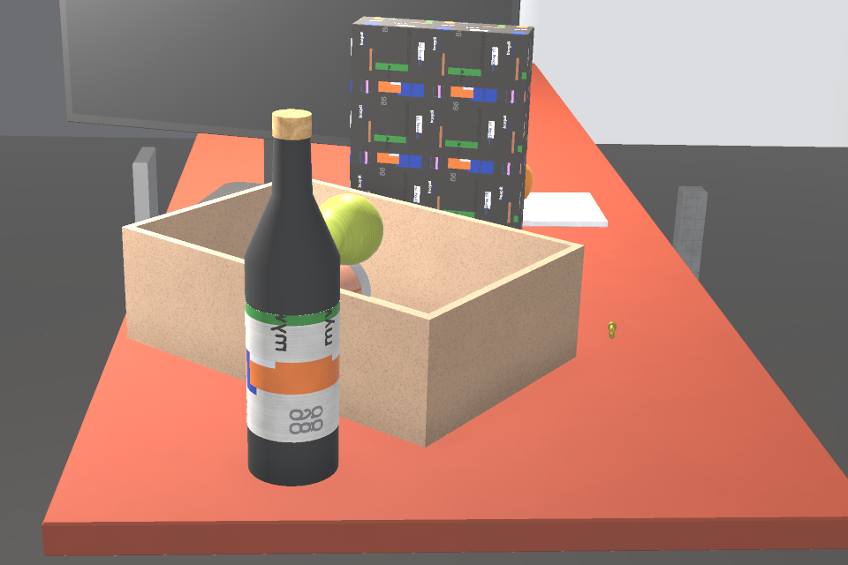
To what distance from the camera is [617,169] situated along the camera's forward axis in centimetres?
566.6

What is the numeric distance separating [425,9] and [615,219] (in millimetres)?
393

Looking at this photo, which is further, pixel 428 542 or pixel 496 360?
pixel 496 360

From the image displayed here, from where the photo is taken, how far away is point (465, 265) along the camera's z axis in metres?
1.382

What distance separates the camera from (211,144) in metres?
2.100

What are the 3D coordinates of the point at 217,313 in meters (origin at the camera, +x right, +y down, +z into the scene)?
(-0.197, 0.030, 1.256)

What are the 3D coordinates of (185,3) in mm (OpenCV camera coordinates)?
(-311, -364, 1706)

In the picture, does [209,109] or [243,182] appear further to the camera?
[243,182]

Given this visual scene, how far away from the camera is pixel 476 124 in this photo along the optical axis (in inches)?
55.82

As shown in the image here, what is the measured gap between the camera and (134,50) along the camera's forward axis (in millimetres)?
1745

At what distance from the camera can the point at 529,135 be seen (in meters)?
2.221

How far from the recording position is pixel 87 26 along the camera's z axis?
5.737 ft

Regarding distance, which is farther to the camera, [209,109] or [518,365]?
[209,109]

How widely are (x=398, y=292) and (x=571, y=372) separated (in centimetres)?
24.1

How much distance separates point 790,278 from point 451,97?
10.609 feet

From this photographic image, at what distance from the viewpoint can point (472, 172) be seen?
1.437 meters

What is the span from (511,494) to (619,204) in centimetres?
86.0

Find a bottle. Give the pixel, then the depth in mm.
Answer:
[292, 321], 1020 mm
